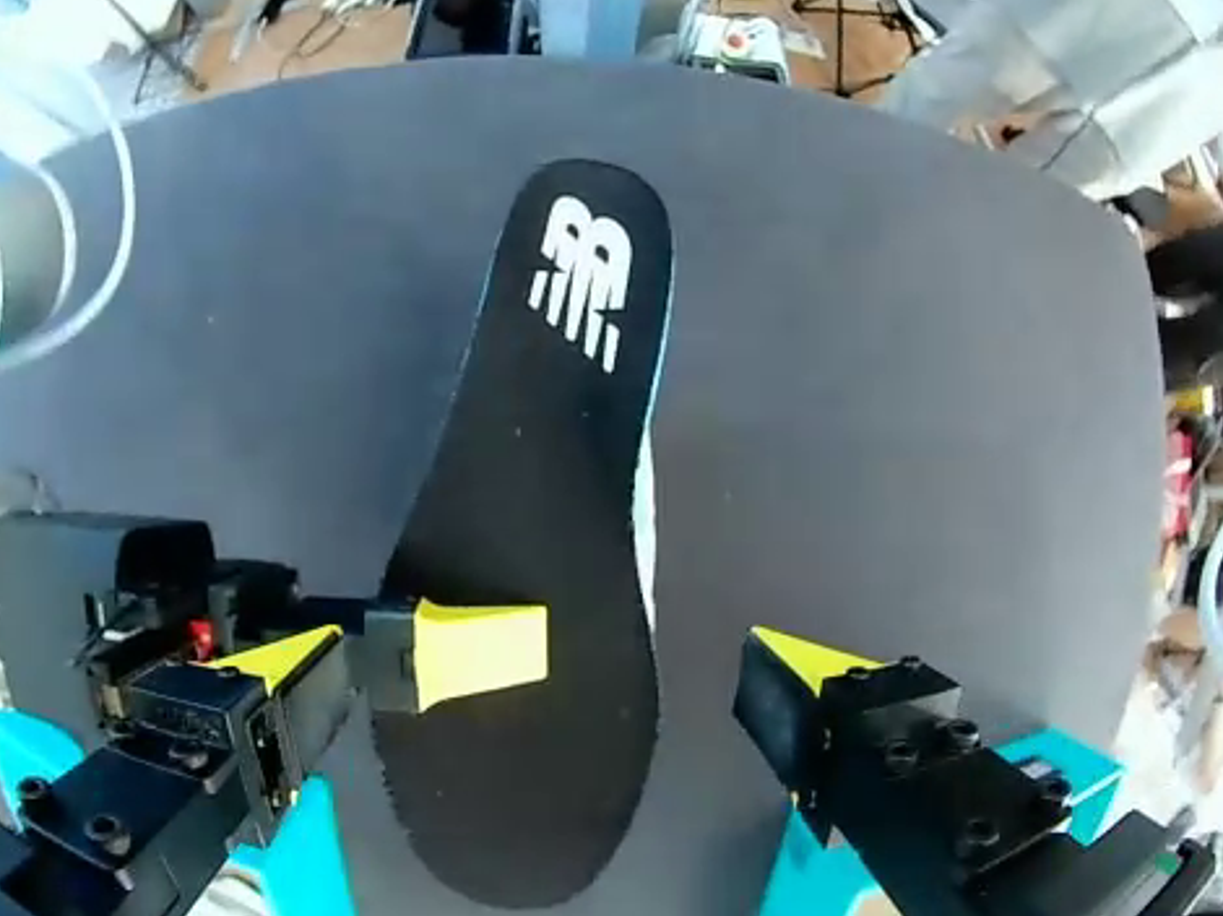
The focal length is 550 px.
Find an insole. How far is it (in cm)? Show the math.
Location: (591, 690)
Edges: (404, 530), (633, 537)
Size in the image = sqrt((633 - 404)^2 + (537 - 530)^2) = 229 px
Actual size ≈ 6.5 cm
Distance = focal length * actual size / size in the image = 550 * 6.5 / 229 = 15.6 cm
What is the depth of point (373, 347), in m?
0.40
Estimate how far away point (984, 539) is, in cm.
37.7
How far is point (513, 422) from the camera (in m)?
0.16
